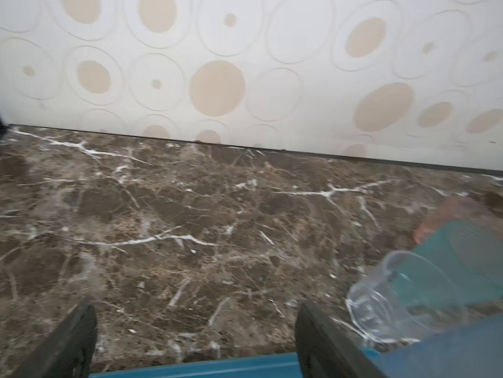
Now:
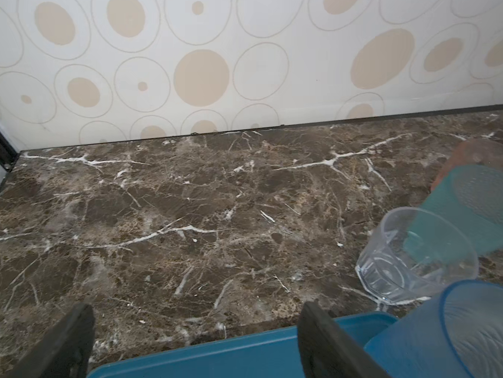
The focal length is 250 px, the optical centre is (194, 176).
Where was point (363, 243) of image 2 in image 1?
[354, 278]
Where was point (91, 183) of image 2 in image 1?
[88, 174]
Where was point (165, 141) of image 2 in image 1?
[169, 143]
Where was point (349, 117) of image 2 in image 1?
[345, 154]
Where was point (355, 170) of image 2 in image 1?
[349, 206]
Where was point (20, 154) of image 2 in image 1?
[9, 127]
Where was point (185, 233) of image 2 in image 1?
[183, 242]
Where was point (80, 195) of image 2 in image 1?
[74, 184]
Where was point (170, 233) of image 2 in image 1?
[168, 240]
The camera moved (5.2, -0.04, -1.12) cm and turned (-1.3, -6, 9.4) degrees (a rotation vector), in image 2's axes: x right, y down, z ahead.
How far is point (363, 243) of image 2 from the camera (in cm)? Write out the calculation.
Same point in image 1: (354, 278)
Lens distortion: small, but non-square pixels can throw off triangulation
Depth ≈ 35.4 cm
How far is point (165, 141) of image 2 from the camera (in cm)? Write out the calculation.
Same point in image 1: (169, 143)
Lens distortion: small
Without the rotation = (169, 143) rotated by (1.3, 6, -9.4) degrees = (190, 140)
Shift in x = 190 - 165 = 25 px
Pixels from centre = 190 - 194 = -4 px
Depth = (focal length * move right - pixels from centre * move ahead) / shift = (250 * 5.2 - (-4) * (-1.12)) / 25 = (1300 - 4.48) / 25 = 1295.52 / 25 = 51.8 cm
